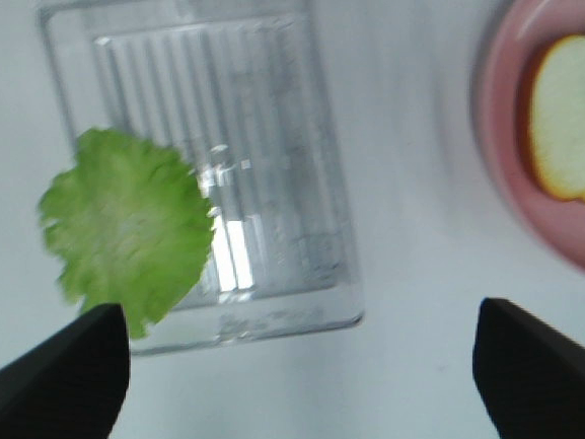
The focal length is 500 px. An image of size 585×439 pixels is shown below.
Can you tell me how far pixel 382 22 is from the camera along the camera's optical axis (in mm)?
293

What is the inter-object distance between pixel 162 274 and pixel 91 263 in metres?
0.06

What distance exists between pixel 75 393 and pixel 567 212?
0.968 feet

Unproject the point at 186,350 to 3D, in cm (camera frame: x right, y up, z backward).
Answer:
(-6.8, -8.3, -32.4)

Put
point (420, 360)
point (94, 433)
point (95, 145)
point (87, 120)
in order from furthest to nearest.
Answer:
1. point (420, 360)
2. point (87, 120)
3. point (95, 145)
4. point (94, 433)

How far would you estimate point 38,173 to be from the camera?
305mm

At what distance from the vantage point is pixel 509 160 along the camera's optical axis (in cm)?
29.4

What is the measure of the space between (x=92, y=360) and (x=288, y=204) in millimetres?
214

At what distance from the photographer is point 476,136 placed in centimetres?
30.5

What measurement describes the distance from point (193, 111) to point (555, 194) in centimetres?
21.7

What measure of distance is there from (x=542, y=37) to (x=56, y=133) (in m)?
0.29

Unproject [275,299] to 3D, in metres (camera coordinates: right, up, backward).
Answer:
(-0.011, -0.051, -0.318)

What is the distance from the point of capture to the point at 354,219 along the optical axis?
31.2cm

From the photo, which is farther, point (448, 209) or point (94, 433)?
point (448, 209)

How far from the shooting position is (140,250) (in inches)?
11.13

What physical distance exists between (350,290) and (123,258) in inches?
5.43

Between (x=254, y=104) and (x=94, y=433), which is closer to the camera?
(x=94, y=433)

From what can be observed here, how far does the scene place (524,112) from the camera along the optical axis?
28.0 cm

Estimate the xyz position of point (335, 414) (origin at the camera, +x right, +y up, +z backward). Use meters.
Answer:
(0.028, -0.127, -0.332)

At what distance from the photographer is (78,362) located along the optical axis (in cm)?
9.7

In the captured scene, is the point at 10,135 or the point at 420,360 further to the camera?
the point at 420,360

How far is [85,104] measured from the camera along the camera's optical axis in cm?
29.9

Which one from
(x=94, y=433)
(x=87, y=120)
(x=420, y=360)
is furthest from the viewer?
(x=420, y=360)
